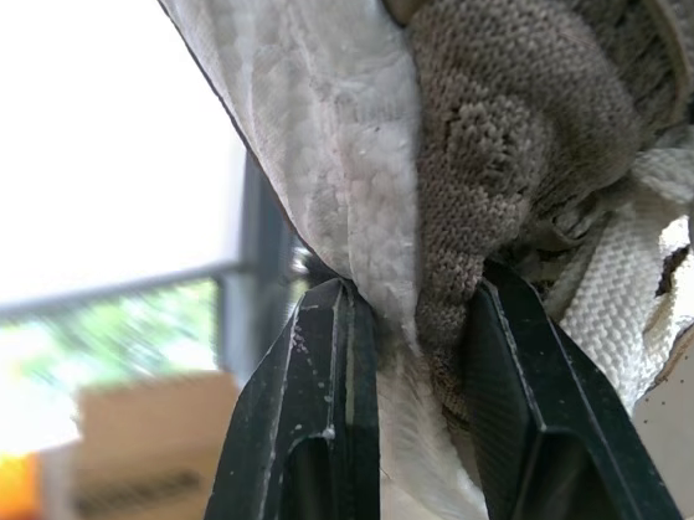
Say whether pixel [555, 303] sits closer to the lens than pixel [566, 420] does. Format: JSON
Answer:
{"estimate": false}
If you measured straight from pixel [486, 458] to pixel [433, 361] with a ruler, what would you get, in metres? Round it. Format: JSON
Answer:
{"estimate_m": 0.02}
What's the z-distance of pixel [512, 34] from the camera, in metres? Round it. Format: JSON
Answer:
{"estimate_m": 0.06}
